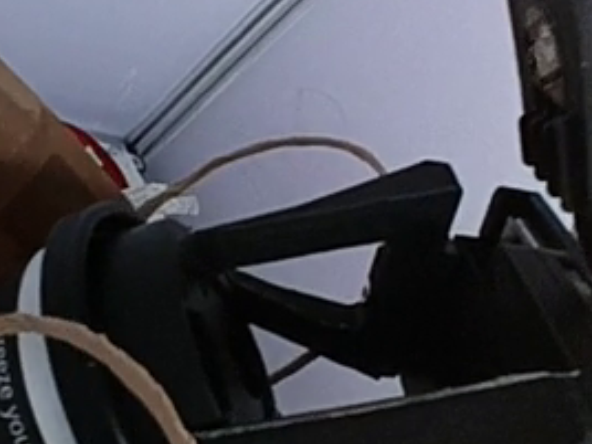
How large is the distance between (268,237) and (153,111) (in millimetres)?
838

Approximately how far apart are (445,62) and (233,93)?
0.289 m

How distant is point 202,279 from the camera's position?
0.176m

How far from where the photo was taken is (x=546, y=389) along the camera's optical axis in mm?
131

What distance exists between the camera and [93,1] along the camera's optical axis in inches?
29.72

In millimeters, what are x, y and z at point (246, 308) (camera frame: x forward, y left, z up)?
(205, 14, -24)

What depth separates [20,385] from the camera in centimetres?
13.7

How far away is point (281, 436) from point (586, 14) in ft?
0.299

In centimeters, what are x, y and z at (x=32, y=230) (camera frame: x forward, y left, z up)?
(24.5, 9.0, -0.3)

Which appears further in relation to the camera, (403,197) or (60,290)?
(403,197)

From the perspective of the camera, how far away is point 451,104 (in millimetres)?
844

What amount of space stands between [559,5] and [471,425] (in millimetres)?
76

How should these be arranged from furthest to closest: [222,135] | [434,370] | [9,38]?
[222,135], [9,38], [434,370]

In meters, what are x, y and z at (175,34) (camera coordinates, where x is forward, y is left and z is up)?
(0.889, 0.145, 0.231)

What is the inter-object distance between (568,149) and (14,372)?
116mm

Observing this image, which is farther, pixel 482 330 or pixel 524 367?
pixel 482 330

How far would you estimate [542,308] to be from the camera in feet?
0.509

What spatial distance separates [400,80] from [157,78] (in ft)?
1.026

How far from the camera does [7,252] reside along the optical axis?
24.6cm

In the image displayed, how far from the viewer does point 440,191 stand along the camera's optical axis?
7.86 inches

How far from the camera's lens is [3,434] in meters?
0.137

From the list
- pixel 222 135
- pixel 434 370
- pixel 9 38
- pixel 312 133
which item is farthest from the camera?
pixel 222 135
